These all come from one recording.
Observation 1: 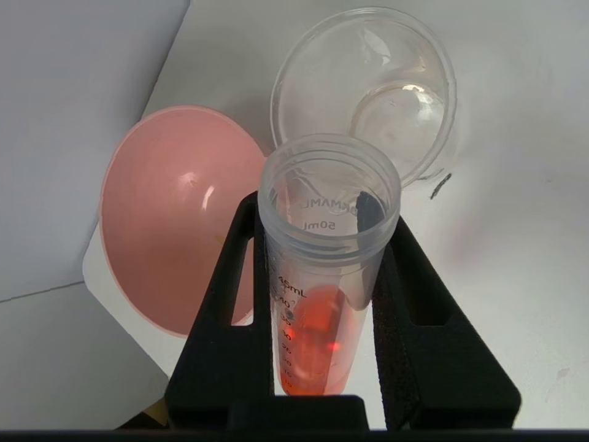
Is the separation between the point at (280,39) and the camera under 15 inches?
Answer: Yes.
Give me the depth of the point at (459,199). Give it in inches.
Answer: 10.1 inches.
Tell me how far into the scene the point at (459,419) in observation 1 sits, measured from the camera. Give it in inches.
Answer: 2.5 inches.
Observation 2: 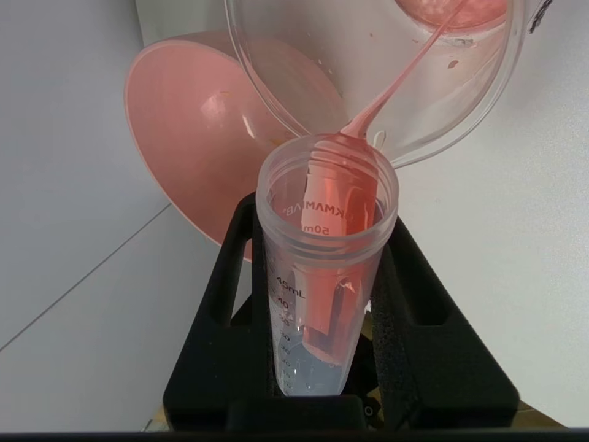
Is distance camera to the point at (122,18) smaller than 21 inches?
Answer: Yes.
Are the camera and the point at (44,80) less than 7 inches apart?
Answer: No.
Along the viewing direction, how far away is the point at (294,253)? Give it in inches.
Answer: 3.7 inches.
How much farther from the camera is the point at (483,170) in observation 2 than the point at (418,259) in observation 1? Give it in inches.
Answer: 5.3 inches.
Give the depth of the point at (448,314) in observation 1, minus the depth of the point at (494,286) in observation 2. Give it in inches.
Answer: -7.9 inches.
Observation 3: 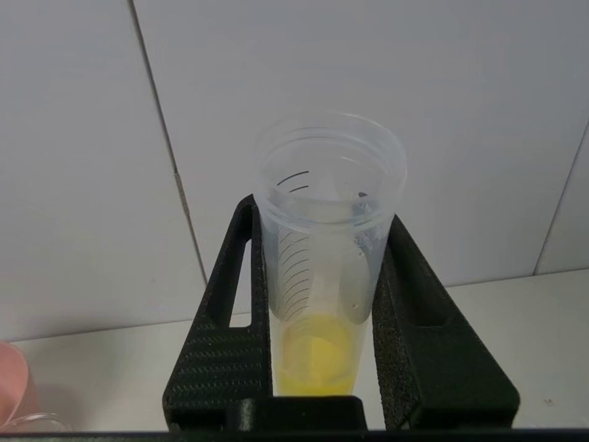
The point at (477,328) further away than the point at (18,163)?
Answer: Yes.
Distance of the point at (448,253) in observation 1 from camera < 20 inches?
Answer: Yes.
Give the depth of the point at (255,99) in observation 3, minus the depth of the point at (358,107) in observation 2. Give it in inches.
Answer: 3.5 inches.
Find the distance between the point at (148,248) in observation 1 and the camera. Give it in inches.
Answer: 11.9 inches.
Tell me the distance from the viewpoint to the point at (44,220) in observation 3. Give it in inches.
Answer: 15.0 inches.
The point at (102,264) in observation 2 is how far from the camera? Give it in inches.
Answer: 15.5 inches.
